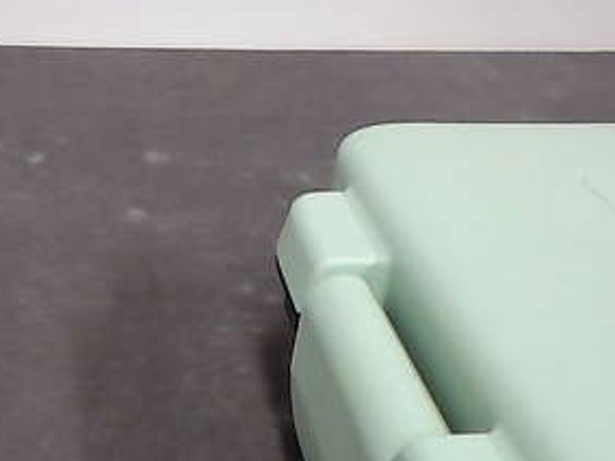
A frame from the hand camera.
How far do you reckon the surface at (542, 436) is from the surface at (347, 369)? 60 mm
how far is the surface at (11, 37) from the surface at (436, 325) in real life 511 mm
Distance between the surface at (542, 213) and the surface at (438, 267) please 49 mm
